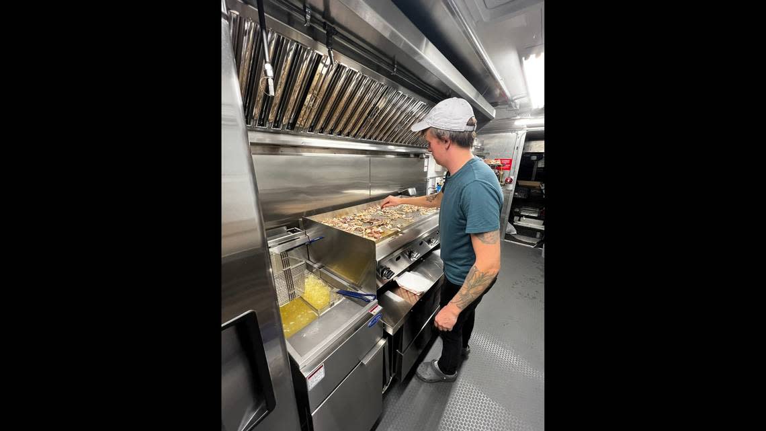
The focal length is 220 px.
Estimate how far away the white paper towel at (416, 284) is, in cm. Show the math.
Edge pixels: (399, 275), (428, 289)
Physical size ≈ 25.2 cm
Size in pixels = sqrt((428 - 399)^2 + (289 - 275)^2) = 32 px
Distance = focal length * physical size / size in pixels = 220 * 25.2 / 32 = 173.2 cm
